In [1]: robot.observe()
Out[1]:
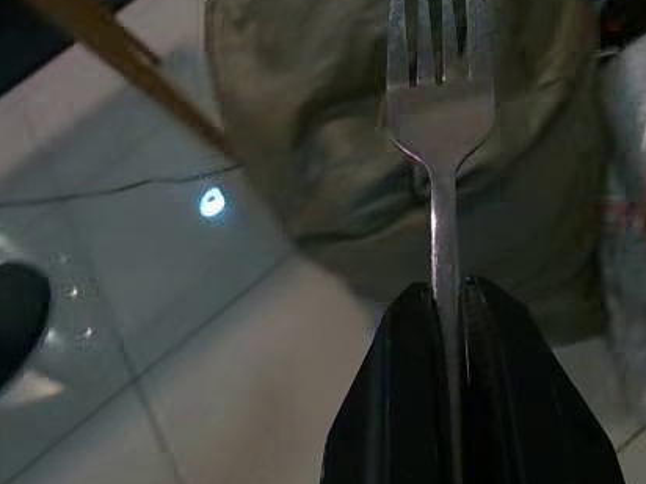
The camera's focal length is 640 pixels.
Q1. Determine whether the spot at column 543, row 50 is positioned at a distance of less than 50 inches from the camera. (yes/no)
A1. Yes.

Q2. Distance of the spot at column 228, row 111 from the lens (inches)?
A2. 31.0

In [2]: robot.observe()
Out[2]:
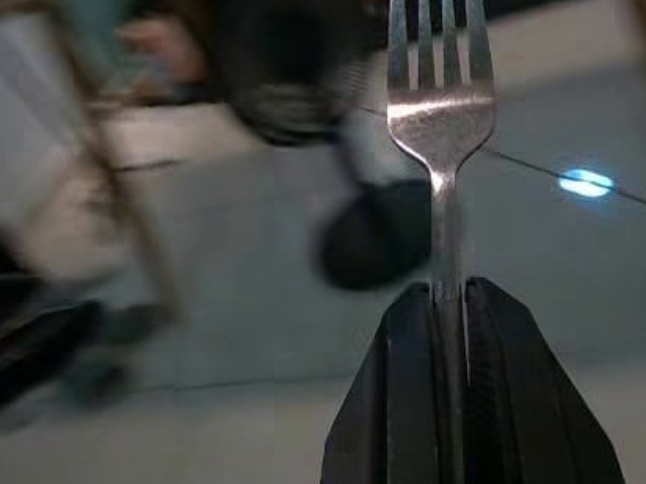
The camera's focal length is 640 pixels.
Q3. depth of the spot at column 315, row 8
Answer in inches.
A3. 39.6

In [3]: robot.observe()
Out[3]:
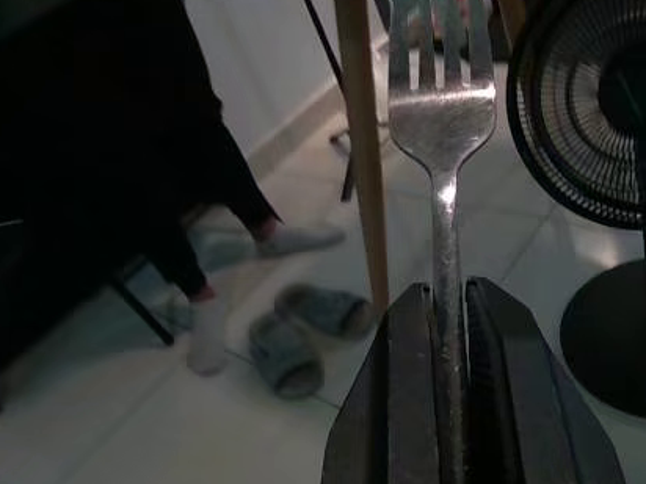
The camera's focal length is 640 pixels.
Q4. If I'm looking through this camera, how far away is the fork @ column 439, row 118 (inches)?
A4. 4.9

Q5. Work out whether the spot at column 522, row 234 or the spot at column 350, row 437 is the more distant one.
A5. spot at column 522, row 234

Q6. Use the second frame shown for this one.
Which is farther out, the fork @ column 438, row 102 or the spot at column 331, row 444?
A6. fork @ column 438, row 102

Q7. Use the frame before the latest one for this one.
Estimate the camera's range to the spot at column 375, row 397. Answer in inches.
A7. 3.0

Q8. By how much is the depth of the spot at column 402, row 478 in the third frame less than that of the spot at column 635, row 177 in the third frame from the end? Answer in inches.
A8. 23.0

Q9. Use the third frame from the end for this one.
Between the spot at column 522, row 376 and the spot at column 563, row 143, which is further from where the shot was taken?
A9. spot at column 563, row 143

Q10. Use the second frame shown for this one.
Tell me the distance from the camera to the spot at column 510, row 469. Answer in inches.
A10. 2.7

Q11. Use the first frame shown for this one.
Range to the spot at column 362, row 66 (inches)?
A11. 24.3

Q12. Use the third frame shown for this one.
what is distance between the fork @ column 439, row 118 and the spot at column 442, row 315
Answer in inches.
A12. 1.9

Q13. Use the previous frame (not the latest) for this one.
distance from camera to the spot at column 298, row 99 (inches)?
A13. 41.9

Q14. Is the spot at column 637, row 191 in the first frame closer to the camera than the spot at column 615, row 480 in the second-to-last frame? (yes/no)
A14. No.

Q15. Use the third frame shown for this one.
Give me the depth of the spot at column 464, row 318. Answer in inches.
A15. 3.6

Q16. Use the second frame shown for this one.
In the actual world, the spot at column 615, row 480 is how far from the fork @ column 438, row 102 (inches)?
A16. 2.9

